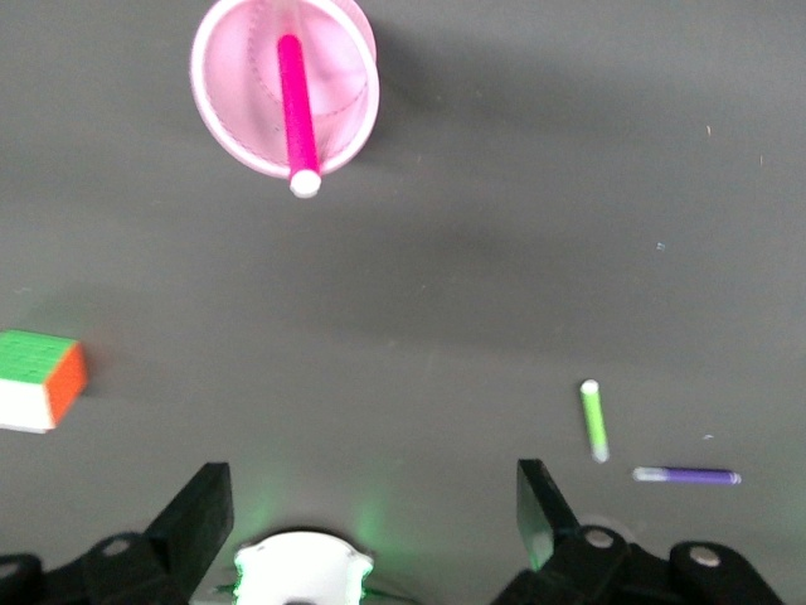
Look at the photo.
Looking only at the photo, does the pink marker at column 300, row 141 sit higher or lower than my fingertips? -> higher
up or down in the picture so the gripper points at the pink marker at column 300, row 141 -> up
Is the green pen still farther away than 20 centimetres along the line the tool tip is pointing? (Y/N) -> Y
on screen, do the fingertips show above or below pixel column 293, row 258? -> below
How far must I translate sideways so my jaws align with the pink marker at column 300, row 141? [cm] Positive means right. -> -4.5
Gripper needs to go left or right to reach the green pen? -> right
